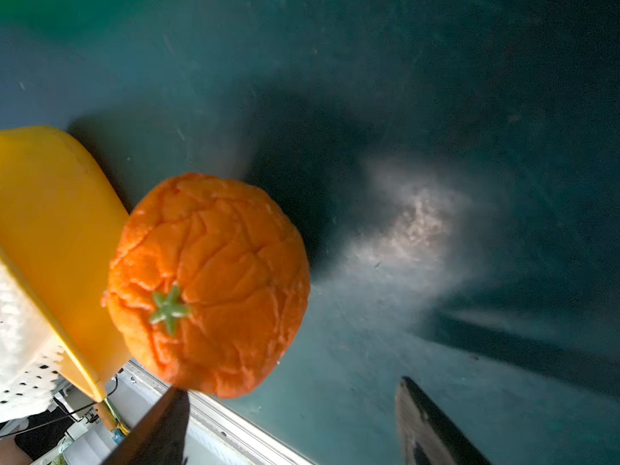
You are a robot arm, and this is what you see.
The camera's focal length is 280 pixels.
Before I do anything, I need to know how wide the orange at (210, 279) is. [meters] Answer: 0.061
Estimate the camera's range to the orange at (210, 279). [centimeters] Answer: 7.9
